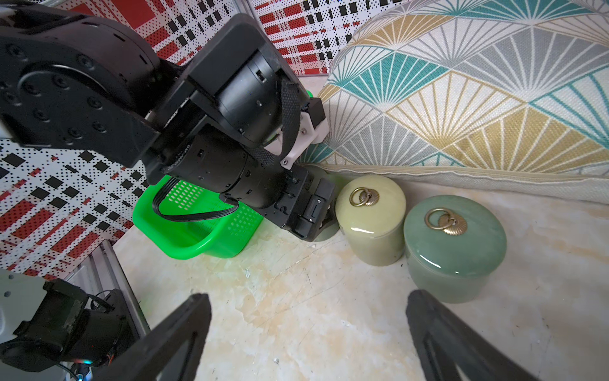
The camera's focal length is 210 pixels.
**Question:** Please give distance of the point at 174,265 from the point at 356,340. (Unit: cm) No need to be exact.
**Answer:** 37 cm.

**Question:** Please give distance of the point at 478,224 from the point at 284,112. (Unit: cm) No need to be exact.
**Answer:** 19 cm.

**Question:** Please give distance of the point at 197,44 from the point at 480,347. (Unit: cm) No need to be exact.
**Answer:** 81 cm.

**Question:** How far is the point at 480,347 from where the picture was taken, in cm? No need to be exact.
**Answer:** 6 cm.

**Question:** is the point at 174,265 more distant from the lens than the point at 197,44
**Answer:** No.

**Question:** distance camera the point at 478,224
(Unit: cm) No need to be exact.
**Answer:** 19 cm.

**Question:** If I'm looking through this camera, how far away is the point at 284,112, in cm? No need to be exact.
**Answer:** 16 cm.

